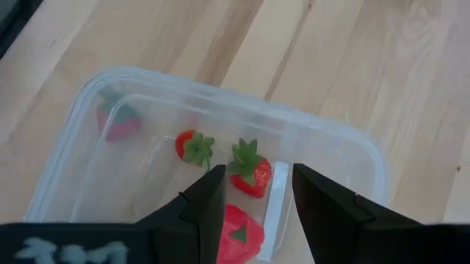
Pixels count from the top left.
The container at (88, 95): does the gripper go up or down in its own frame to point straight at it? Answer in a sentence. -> For pointing at the container at (88, 95), the required vertical shift in gripper coordinates is up.
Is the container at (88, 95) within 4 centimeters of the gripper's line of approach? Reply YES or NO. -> NO
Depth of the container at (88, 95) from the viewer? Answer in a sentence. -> The image puts the container at (88, 95) at a depth of 12.3 centimeters.
